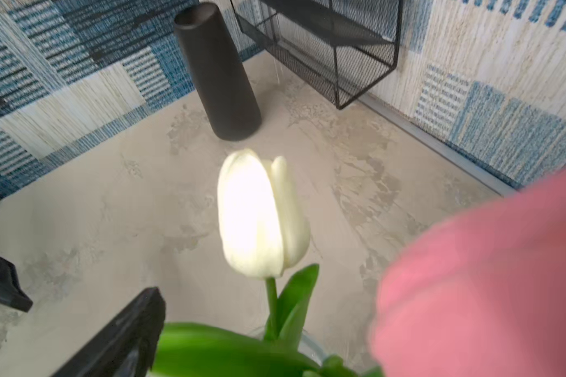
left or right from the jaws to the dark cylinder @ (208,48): left
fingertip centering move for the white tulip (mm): left 3, up 22
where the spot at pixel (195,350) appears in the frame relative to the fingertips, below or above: below
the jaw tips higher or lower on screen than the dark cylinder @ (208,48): lower
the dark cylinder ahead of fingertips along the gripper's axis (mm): 359
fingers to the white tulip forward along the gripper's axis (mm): 11
